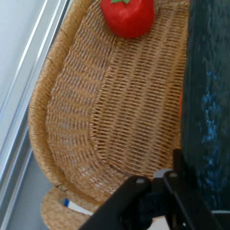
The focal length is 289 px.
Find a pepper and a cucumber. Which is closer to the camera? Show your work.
Pepper: at (128, 16), depth ≈ 38.9 cm
Cucumber: at (210, 106), depth ≈ 14.2 cm
Comparison: 14.2 < 38.9
Answer: cucumber
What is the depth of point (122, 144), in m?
0.380
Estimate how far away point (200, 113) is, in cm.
14.3
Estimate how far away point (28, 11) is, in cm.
44.7
